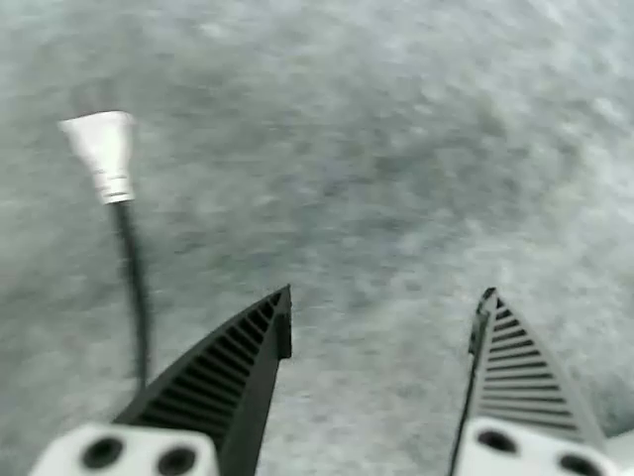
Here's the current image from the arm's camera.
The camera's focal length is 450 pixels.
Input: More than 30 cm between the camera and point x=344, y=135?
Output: nope
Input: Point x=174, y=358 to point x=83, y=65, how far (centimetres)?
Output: I get 13.9 cm.
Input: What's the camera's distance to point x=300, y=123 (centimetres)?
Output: That's 19.3 cm.
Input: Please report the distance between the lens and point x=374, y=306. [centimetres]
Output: Looks like 18.9 cm.
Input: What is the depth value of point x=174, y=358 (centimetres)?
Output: That's 20.2 cm.
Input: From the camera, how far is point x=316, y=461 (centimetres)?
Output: The camera is 19.5 cm from point x=316, y=461.
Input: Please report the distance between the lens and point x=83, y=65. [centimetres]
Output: About 20.5 cm.
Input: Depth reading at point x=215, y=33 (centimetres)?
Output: Looks like 19.7 cm.
